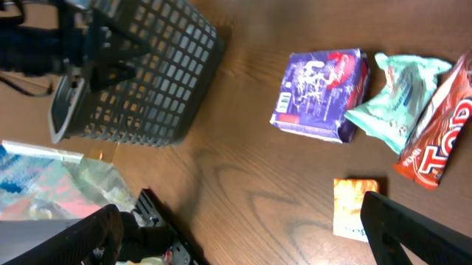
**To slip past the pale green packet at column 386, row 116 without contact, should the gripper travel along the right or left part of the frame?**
left

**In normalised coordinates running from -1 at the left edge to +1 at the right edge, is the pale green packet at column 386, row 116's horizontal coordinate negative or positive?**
positive

